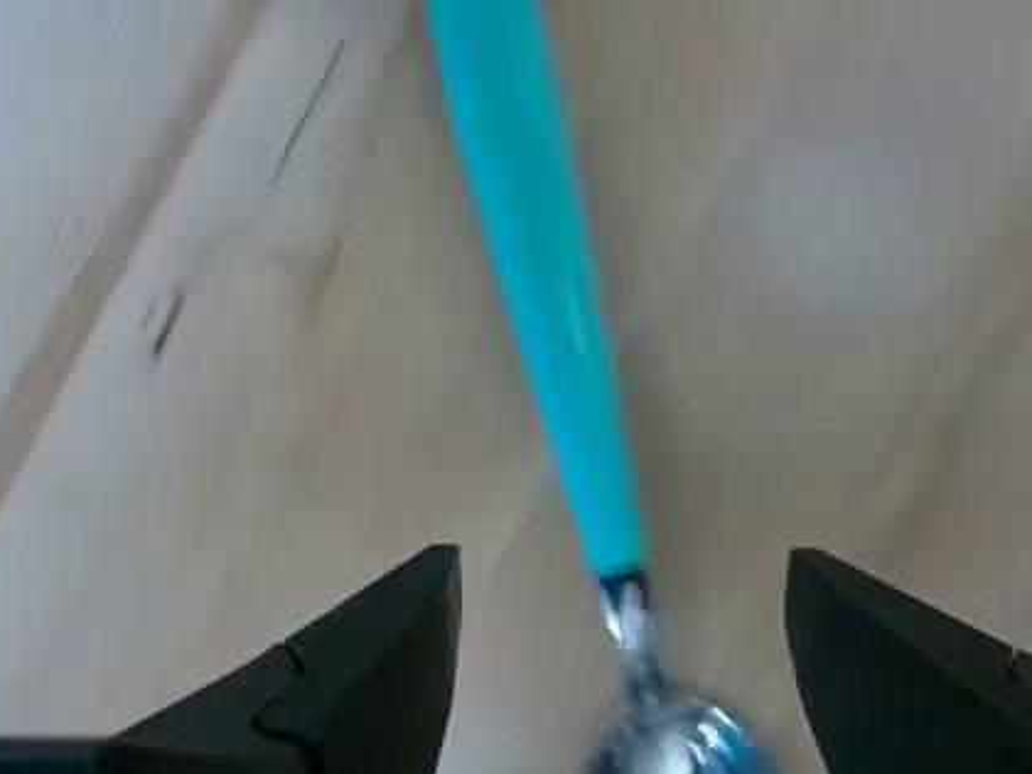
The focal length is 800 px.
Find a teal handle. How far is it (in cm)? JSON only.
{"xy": [497, 72], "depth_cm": 13.7}
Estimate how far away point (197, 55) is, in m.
0.144
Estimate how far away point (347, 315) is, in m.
0.148
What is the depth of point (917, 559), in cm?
15.2
